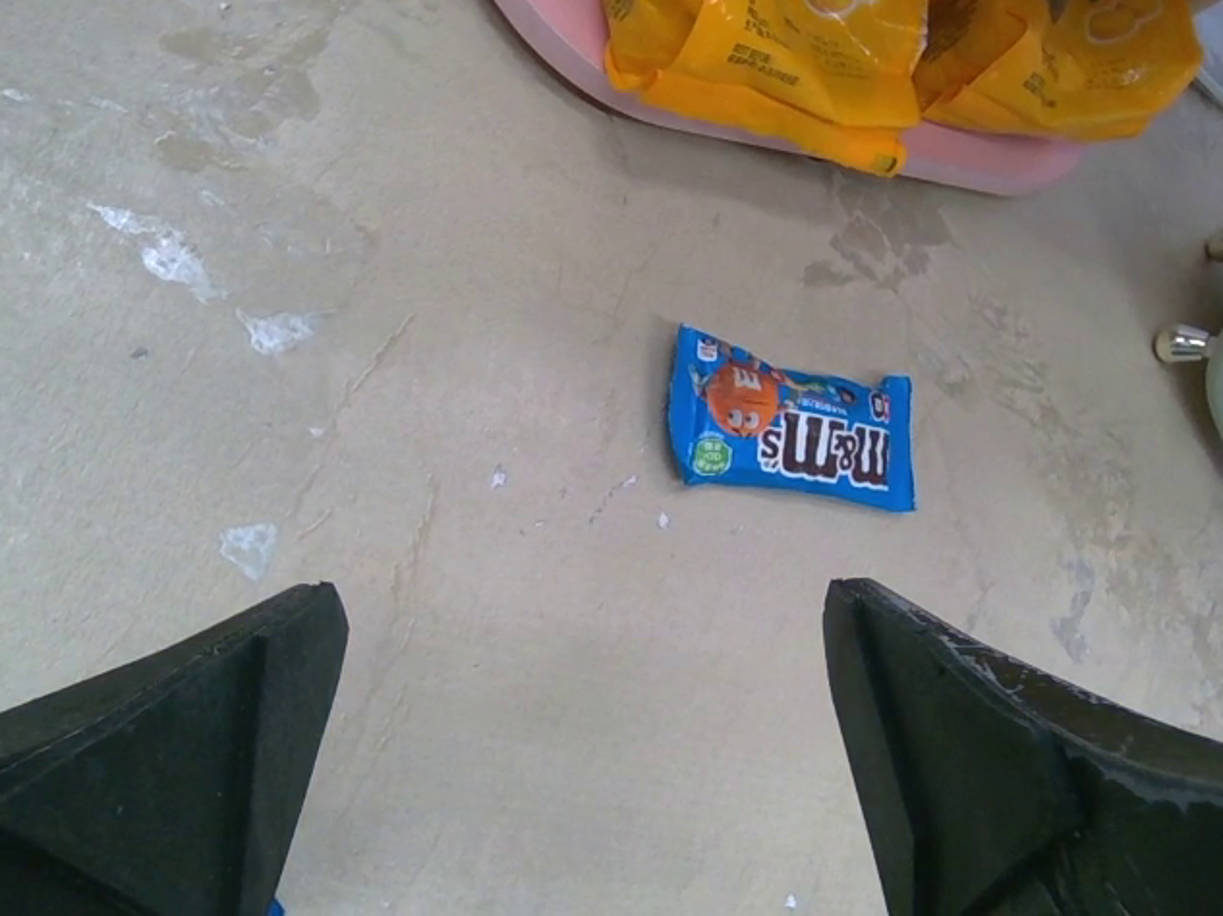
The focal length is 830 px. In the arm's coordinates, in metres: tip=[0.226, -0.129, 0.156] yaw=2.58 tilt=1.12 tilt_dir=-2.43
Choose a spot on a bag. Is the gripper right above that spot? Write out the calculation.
Bag: at (783, 64)
Spot straight below the gripper: (375, 614)
Offset right in the picture ≈ 0.105 m
Offset up in the picture ≈ 0.186 m
Picture right, in the arm's axes = (cos(yaw), sin(yaw)) = (cos(2.58), sin(2.58)) = (-0.846, 0.533)
Picture up, in the arm's axes = (-sin(yaw), cos(yaw)) = (-0.533, -0.846)
Move = offset right × picture right + offset up × picture up = 0.105 × (-0.846, 0.533) + 0.186 × (-0.533, -0.846) = (-0.188, -0.101) m
New position = tip + move = (0.226, -0.129) + (-0.188, -0.101) = (0.038, -0.230) m
Distance to move = √((-0.188)² + (-0.101)²) = 0.213 m
Lined up (within 0.02 m)? 0.213 ≥ 0.02, so no
